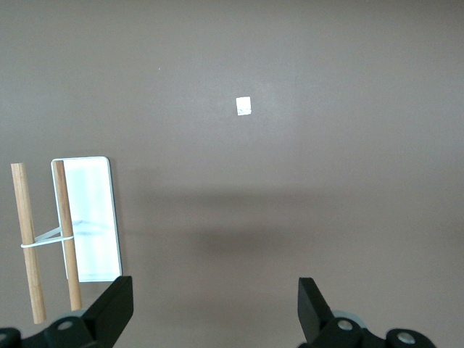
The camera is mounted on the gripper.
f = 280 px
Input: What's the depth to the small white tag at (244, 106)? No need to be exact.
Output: 50 centimeters
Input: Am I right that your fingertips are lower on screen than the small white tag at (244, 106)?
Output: yes
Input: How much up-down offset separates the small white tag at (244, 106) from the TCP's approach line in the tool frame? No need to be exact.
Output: 16 centimeters up
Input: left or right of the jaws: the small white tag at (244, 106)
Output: right
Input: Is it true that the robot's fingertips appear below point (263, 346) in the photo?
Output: no
